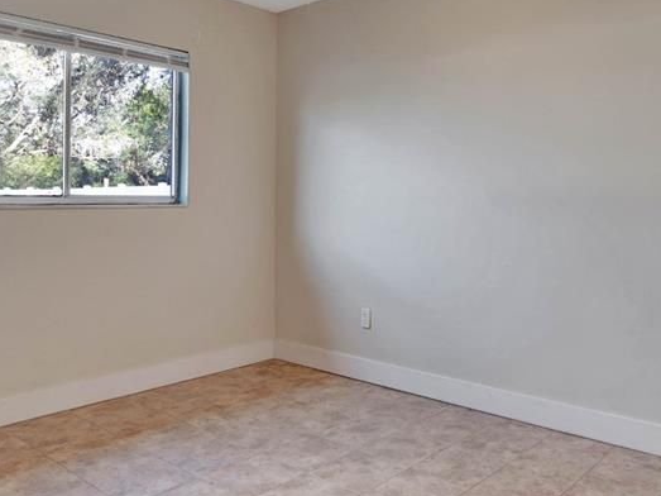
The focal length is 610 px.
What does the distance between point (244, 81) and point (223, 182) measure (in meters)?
0.72

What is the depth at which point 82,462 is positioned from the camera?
2.91 m

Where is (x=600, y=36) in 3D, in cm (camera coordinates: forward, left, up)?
(268, -129, 101)

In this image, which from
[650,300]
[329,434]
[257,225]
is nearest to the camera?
[650,300]

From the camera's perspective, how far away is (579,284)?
2840 mm

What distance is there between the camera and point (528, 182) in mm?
3007

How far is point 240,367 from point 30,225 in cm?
160

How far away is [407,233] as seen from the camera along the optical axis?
11.9 feet

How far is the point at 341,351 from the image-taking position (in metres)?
4.07

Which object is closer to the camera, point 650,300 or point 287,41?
point 650,300

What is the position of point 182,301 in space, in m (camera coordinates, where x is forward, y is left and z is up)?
(4.08, 0.90, -0.33)

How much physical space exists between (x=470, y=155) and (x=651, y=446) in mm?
1683

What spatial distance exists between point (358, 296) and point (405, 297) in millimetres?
396

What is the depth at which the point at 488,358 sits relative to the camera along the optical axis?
3.26 m

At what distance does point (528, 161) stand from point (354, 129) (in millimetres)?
1289

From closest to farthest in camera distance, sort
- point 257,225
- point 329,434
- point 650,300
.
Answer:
point 650,300
point 329,434
point 257,225

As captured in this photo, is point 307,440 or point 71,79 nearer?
point 307,440

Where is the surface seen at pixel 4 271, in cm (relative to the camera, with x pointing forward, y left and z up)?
(339, 162, -10)

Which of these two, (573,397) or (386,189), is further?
(386,189)

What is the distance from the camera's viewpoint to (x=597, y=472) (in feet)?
8.20

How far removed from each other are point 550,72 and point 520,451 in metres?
1.83

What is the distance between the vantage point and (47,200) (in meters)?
3.54

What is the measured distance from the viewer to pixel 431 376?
3.53 m
